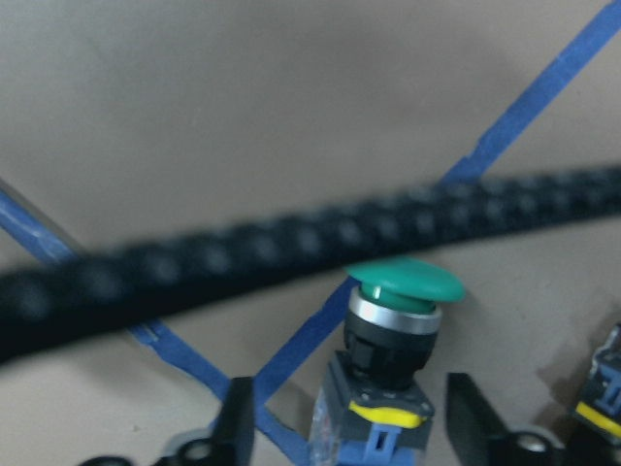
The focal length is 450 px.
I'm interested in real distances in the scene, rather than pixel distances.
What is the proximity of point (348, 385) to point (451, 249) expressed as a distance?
0.06 m

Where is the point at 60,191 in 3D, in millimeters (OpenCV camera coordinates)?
(-84, -14, 150)

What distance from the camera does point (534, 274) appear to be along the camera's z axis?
0.17 metres

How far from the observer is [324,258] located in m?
0.16

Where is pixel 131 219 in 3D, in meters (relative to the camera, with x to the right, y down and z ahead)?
(-0.062, -0.005, 0.153)

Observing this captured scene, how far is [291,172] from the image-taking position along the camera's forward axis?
0.16m

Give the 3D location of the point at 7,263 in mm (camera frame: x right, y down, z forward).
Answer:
(-103, 10, 151)

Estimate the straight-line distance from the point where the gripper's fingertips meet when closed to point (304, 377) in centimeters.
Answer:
1.8

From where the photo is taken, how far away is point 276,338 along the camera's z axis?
0.16m

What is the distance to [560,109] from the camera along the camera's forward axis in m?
0.16

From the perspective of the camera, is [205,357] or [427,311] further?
[205,357]

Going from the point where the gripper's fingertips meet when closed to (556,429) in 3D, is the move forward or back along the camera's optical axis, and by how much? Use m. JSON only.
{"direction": "forward", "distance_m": 0.021}

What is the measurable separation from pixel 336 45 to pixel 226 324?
10.4 cm

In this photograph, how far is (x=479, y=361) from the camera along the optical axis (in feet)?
0.57

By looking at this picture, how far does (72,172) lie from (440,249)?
0.428 feet

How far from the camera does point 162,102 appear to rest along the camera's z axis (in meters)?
0.15

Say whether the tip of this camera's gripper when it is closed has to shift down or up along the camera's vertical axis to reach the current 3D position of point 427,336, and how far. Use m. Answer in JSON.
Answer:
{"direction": "up", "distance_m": 0.027}

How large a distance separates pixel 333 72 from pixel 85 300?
11.4 centimetres

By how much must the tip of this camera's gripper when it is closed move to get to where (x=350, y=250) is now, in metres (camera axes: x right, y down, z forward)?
(0.001, -0.052, 0.000)

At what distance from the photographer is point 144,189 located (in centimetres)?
15.2

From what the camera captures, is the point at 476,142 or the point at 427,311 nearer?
the point at 427,311

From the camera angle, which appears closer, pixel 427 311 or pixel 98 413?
pixel 427 311

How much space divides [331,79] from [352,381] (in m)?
0.10

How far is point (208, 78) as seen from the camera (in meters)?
0.15

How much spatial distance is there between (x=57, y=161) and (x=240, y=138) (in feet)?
0.20
